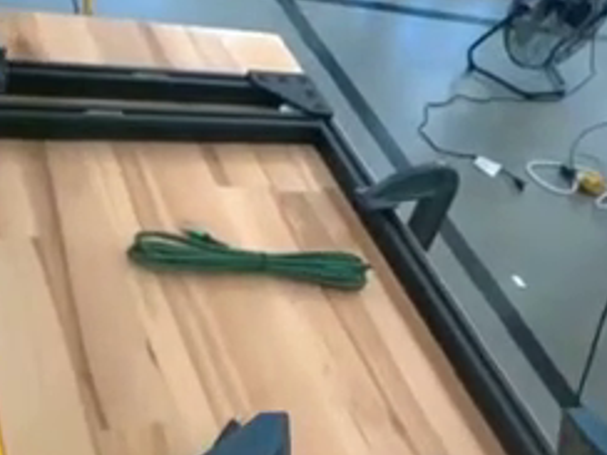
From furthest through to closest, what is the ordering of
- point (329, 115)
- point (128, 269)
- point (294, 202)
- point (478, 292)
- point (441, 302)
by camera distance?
point (478, 292)
point (329, 115)
point (294, 202)
point (441, 302)
point (128, 269)

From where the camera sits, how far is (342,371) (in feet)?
1.710

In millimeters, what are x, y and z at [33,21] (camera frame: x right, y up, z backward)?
(-231, 176, -731)

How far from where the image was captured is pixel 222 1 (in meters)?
2.966

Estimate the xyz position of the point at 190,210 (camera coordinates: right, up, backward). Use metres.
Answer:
(-0.081, 0.011, -0.601)

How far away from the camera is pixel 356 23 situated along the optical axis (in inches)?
125.08

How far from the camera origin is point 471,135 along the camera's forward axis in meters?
2.770

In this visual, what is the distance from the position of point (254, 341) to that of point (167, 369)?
6.4 centimetres

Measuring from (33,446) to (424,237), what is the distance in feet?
1.254

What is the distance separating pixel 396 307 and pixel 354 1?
2917 millimetres

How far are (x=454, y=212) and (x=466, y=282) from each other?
303 millimetres

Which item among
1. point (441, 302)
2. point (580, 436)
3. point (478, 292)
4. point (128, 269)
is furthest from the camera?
point (478, 292)

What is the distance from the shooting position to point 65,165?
597 mm

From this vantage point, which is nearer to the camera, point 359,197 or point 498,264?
point 359,197

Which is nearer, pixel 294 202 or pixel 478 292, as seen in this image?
pixel 294 202

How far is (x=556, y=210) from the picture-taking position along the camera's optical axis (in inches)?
101.06

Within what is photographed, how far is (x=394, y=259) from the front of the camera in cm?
62.0

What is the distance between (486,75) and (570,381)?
1.573 metres

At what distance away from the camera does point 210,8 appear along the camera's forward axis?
289.6 centimetres

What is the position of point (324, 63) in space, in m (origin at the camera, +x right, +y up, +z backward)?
(0.078, 0.555, -2.831)

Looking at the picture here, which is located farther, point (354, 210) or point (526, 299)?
point (526, 299)

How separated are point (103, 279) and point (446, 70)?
9.032 ft

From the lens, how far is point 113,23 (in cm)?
77.1
